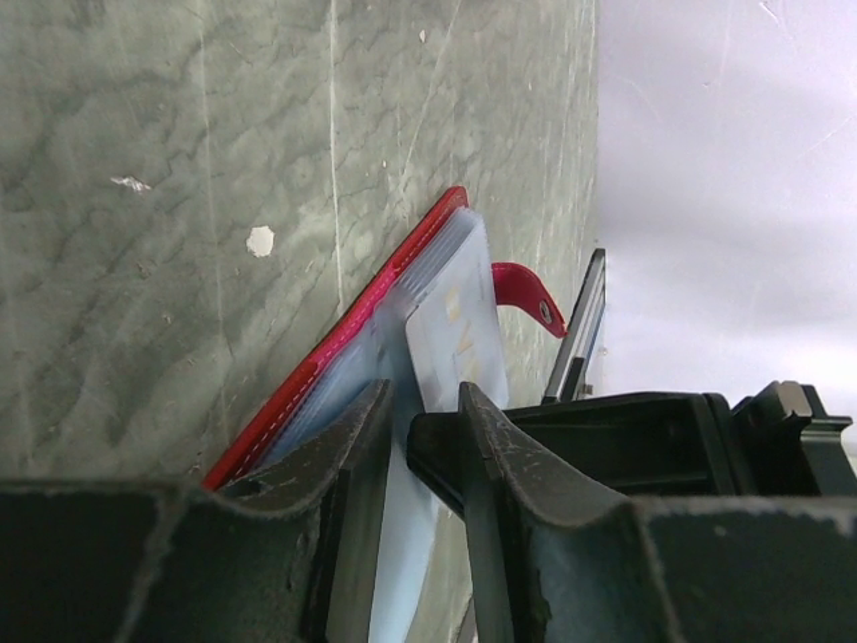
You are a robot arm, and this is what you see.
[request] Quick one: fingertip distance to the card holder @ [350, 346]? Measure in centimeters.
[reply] Around 2.9 cm
